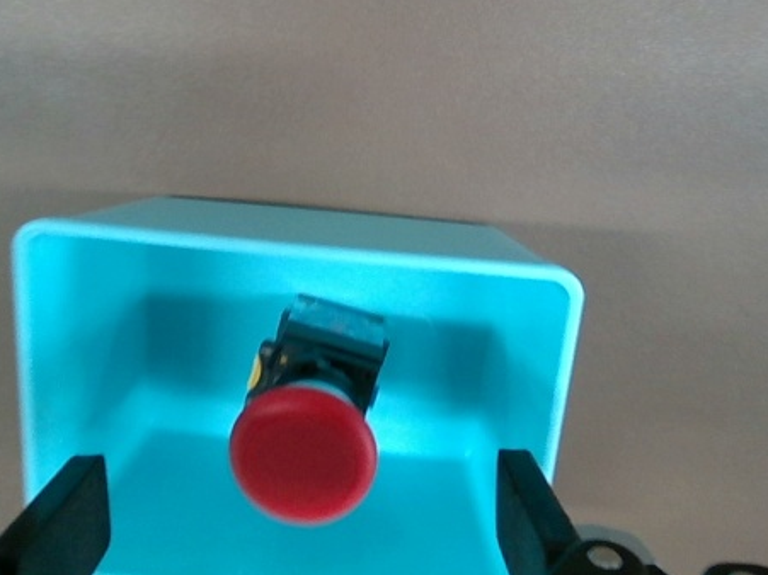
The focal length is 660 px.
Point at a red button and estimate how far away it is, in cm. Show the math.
Position in the image: (302, 444)
Endpoints: (230, 455), (377, 455)
Apparent span = 377 - 230 = 147 px
Real span ≈ 3.7 cm
Distance from the camera = focal length * real span / apparent span = 660 * 3.7 / 147 = 16.6 cm
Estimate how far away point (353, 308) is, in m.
0.23
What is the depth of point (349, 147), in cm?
22.5
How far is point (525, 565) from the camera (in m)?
0.12
